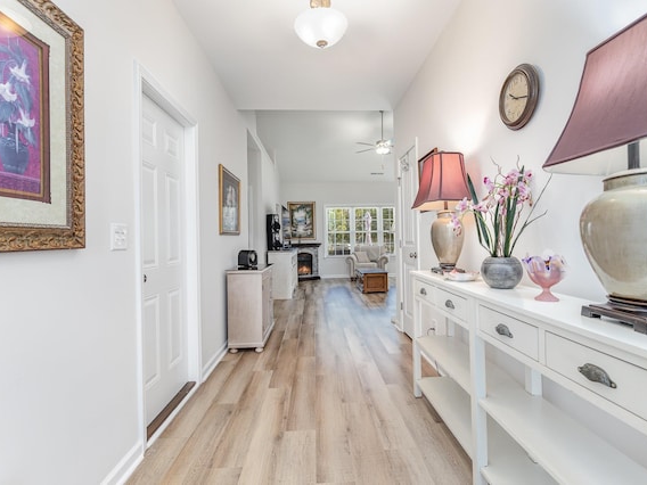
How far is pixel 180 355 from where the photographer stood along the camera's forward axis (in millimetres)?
2353

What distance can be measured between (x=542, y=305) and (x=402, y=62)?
250 cm

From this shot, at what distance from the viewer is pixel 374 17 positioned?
7.16 feet

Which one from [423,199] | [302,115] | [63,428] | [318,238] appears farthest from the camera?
[318,238]

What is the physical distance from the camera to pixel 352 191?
9.20 m

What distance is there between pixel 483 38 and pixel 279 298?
5.13 meters

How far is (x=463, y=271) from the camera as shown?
179 cm

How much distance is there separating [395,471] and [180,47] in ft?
9.59

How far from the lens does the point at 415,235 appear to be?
3.08m

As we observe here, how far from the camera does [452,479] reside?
143cm

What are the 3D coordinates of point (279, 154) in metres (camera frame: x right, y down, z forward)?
(-1.02, -2.08, 7.39)

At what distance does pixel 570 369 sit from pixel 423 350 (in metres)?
1.25

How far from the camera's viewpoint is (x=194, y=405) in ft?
7.17

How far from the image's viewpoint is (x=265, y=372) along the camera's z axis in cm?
268

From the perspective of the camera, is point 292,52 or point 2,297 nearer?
point 2,297

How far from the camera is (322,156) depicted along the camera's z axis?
7.60 metres

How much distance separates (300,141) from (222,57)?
13.5ft

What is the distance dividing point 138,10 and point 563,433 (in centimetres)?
272

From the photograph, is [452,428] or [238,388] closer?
[452,428]

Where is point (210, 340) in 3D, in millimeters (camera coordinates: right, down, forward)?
(-983, 857, 2761)

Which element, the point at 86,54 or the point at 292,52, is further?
the point at 292,52

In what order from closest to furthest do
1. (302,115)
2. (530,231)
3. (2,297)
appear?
1. (2,297)
2. (530,231)
3. (302,115)

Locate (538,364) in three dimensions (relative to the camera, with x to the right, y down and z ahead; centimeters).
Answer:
(68, 39, 97)
